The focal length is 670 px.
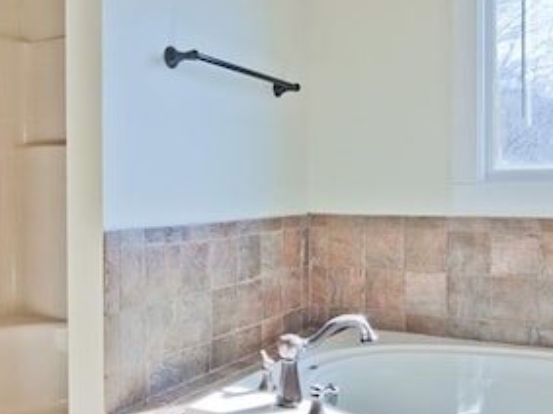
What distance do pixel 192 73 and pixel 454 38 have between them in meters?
0.98

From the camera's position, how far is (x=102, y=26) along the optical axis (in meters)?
1.60

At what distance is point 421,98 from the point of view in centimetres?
242

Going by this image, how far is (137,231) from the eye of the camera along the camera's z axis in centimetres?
171

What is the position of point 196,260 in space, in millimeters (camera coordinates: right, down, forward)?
(-235, 156, 1936)

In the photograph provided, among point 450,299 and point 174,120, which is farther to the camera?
point 450,299

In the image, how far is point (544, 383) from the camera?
2112 millimetres

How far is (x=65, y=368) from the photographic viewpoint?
2.55 metres

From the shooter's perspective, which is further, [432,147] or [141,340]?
[432,147]

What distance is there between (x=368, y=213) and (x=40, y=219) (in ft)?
4.39

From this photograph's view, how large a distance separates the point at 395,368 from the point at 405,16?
1244mm

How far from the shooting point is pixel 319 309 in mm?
2607

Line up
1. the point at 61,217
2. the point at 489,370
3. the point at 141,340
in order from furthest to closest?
the point at 61,217, the point at 489,370, the point at 141,340

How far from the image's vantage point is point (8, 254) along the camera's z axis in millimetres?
2806

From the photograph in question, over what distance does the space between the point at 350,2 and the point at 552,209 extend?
41.2 inches

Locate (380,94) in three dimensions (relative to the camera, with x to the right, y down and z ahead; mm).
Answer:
(382, -418, 2485)

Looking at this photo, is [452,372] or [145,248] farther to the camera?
[452,372]

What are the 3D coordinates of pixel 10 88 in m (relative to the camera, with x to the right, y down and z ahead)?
(-1.13, -0.50, 2.78)

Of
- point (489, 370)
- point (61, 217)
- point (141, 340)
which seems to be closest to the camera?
point (141, 340)

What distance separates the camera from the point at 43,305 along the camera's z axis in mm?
2756

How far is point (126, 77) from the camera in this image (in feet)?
5.49

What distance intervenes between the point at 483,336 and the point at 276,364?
914 millimetres

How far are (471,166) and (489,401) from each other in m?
0.78
